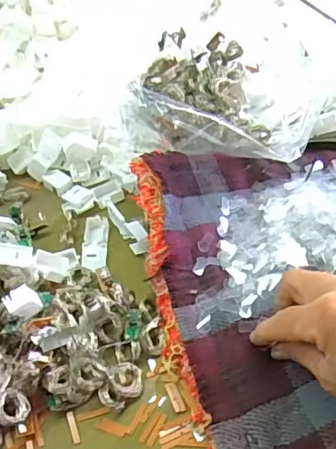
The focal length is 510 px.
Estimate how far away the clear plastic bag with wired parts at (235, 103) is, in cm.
50.4
